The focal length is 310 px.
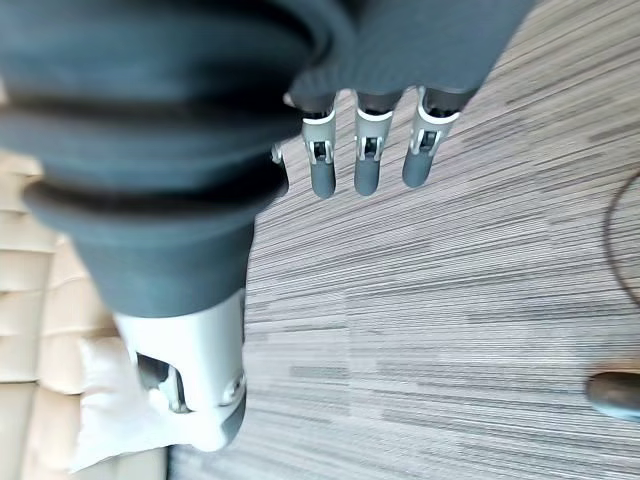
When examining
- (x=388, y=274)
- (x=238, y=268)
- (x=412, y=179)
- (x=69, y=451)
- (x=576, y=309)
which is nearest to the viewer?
(x=238, y=268)

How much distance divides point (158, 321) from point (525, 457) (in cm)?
71.1

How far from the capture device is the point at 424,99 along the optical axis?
107 millimetres

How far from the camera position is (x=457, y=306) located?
0.66 meters

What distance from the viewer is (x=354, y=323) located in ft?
2.65

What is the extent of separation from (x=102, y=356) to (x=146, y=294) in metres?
1.22

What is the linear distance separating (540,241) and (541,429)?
325 mm

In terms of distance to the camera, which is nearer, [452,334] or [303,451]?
[452,334]

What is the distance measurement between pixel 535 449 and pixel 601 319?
243mm

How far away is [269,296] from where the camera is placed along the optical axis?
103.6cm

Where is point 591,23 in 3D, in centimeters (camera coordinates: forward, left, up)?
(56.6, -52.4, 43.0)

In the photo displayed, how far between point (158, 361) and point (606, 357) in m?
0.68

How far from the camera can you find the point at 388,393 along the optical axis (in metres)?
0.72

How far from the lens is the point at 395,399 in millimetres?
711

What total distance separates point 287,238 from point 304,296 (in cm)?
20.7

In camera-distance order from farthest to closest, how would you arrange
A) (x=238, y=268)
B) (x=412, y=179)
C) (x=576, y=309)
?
(x=576, y=309)
(x=412, y=179)
(x=238, y=268)

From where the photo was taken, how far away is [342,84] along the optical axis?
0.07 m

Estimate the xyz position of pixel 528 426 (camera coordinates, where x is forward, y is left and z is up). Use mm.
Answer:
(550, -385, -293)

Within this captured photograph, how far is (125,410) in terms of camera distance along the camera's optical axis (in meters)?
1.01

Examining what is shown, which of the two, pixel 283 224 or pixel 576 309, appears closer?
pixel 576 309

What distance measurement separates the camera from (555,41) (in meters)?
0.60

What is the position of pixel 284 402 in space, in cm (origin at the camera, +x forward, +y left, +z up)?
(91.6, 6.2, -42.0)

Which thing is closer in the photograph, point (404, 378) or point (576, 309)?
point (576, 309)
